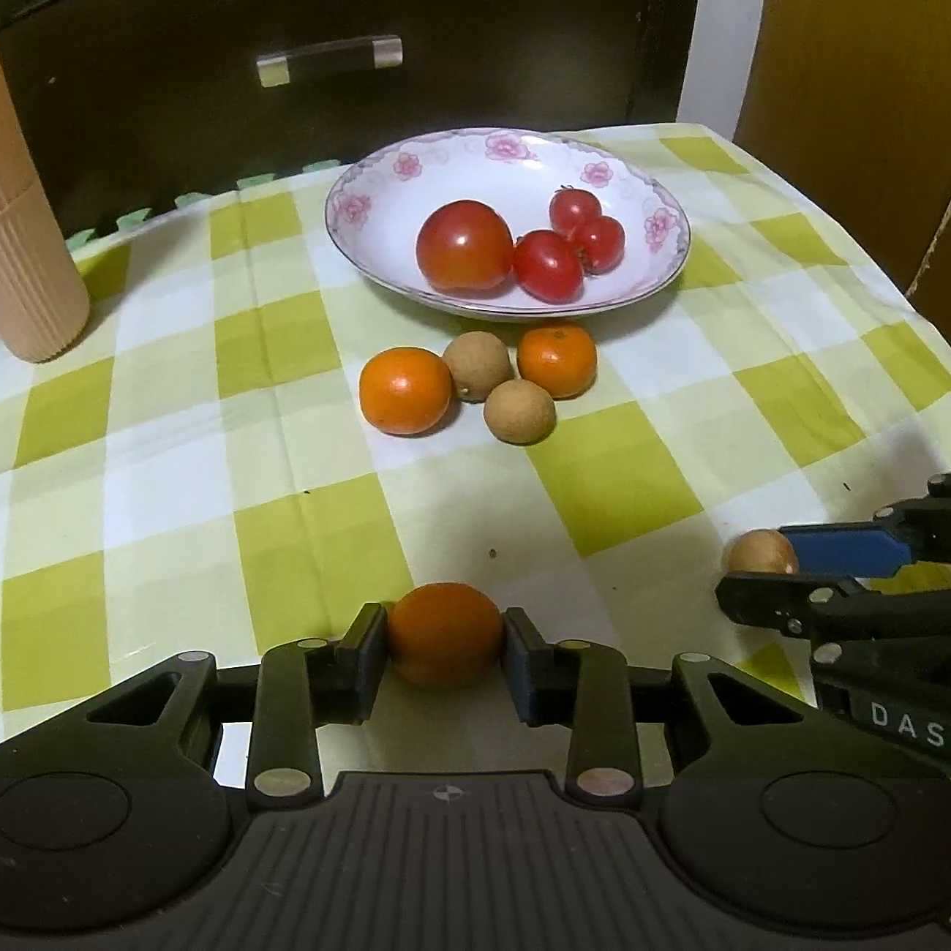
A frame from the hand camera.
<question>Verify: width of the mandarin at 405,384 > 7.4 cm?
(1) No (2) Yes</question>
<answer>1</answer>
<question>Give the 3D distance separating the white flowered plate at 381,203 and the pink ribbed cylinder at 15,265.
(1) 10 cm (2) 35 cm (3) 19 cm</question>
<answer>3</answer>
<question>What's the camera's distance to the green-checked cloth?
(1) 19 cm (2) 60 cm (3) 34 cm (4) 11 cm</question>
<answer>1</answer>
